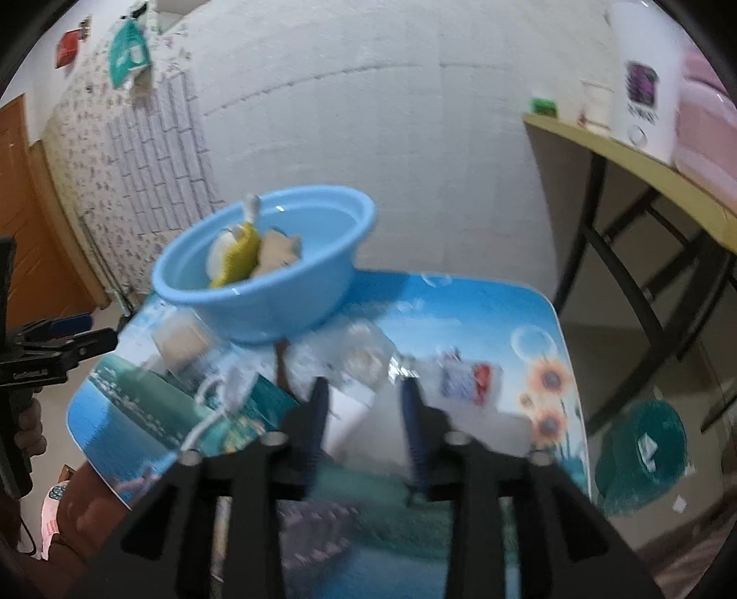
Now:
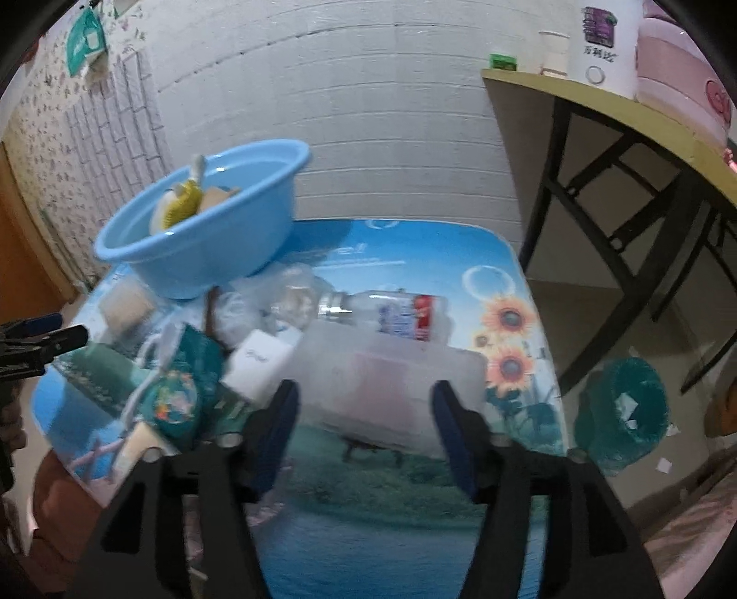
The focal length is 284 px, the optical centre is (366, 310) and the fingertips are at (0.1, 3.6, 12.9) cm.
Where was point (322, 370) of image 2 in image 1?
[392, 429]
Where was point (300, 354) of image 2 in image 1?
[373, 414]
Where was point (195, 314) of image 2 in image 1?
[262, 362]
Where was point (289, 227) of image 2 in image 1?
[350, 279]
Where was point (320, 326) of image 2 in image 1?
[391, 388]
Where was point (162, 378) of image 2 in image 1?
[230, 422]
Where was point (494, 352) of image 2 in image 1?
[536, 412]
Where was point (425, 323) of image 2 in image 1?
[483, 389]
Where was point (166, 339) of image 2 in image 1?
[231, 383]
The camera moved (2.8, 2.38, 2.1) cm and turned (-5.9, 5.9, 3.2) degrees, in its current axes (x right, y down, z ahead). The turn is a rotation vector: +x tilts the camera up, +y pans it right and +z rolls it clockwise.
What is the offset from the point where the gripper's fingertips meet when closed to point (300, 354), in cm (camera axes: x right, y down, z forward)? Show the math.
Match in image 1: (373, 414)
Lens distortion: small
With the camera's turn undone = (373, 414) rotated by (5.9, -5.9, -3.2) degrees = (349, 382)
Parallax in x = 349 - 300 = 49 px
Pixels from centre = 349 - 366 = -17 px
Depth = (focal length * move right - pixels from centre * move ahead) / parallax = (284 * 2.8 - (-17) * 2.1) / 49 = (795.2 - (-35.7)) / 49 = 830.9 / 49 = 17.0 cm
Right of the camera = (x - centre x) * depth / focal length = (300 - 366) * 17.0 / 284 = -4.0 cm
Down from the camera = (y - centre y) * depth / focal length = (354 - 310) * 17.0 / 284 = 2.6 cm
Offset = (right, down, depth) - fingertips = (-4.0, 2.6, 17.0) - (0.1, 3.6, 12.9) = (-4.1, -1.0, 4.1) cm
Would closing now pinch that exact spot? no
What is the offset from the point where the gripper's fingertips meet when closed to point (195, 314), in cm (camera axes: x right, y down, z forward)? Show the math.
Match in image 1: (262, 362)
Lens distortion: too large to triangulate
Depth ~ 19.8 cm
Right of the camera ~ -13.7 cm
Down from the camera ~ 0.3 cm
Offset = (right, down, depth) - fingertips = (-13.7, 0.3, 19.8) - (0.1, 3.6, 12.9) = (-13.8, -3.3, 6.9) cm
Would closing now pinch that exact spot? no
